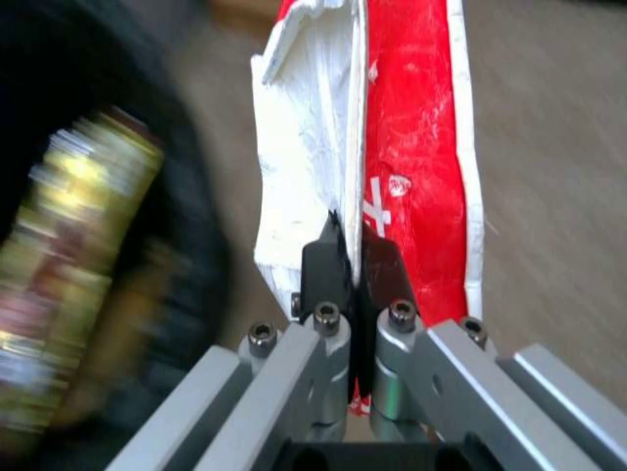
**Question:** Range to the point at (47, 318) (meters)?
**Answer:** 0.240

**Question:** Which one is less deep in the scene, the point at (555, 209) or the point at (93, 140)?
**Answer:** point at (93, 140)

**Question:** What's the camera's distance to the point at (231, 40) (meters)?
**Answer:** 0.744

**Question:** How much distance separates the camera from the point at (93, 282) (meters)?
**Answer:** 0.258

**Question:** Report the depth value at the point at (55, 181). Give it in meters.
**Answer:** 0.255

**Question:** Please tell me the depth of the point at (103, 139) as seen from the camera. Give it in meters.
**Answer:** 0.261

